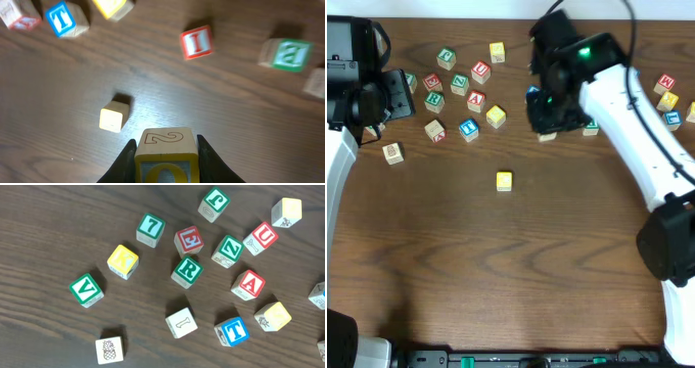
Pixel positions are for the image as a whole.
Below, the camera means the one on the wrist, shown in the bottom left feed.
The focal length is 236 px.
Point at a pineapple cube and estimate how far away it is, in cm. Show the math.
Position in the image: (108, 350)
Edge pixels: (96, 352), (123, 348)
Size in pixels = √((123 − 96)² + (352 − 348)²) = 27 px
Physical size ≈ 3.2 cm
Depth = focal length × physical size / size in pixels = 236 × 3.2 / 27 = 28.0 cm
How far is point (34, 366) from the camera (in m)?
0.302
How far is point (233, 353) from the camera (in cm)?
33.3
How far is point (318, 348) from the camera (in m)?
0.349
